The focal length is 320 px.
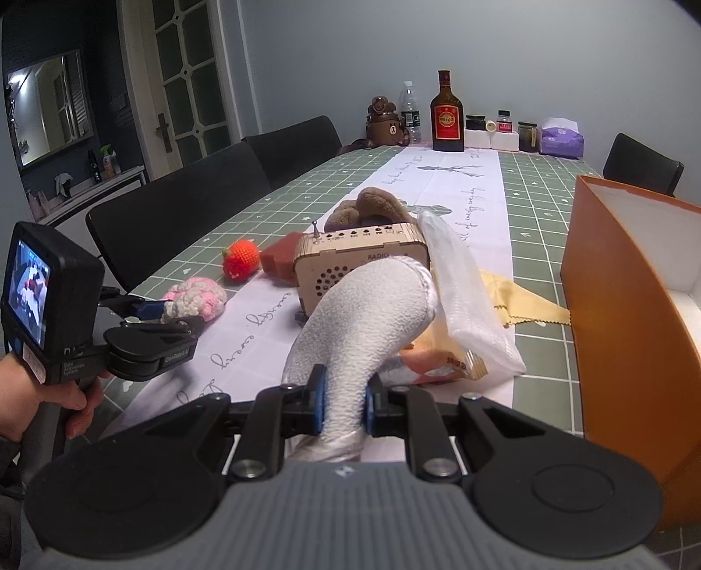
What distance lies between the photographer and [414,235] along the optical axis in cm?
27.0

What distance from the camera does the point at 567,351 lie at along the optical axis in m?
0.229

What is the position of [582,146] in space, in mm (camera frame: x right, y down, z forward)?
(739, -463, 750)

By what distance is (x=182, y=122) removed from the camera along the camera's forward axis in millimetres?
1489

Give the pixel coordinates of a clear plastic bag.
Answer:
[460, 298]

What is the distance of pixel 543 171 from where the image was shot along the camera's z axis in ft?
2.204

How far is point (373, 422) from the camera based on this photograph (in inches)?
3.76

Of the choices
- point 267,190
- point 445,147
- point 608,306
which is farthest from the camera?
point 445,147

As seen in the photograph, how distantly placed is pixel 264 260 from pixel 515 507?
361mm

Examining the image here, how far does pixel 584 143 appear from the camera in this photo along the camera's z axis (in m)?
0.799

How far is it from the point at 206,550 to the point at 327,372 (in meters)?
0.092

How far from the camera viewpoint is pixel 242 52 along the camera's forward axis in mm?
1050

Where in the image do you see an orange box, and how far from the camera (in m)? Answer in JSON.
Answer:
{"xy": [627, 307], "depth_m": 0.139}

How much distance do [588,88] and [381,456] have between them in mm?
1203

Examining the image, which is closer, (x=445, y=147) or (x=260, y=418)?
(x=260, y=418)

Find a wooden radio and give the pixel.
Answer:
[351, 259]

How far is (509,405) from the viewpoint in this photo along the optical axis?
0.202 metres

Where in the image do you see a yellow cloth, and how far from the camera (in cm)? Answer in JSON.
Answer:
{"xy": [522, 303], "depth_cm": 28.6}

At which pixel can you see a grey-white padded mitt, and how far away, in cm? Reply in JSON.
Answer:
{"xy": [367, 316], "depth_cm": 13.5}

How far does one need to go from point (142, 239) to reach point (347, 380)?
490 mm

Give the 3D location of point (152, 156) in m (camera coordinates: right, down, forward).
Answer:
(-1.143, -0.814, 1.569)
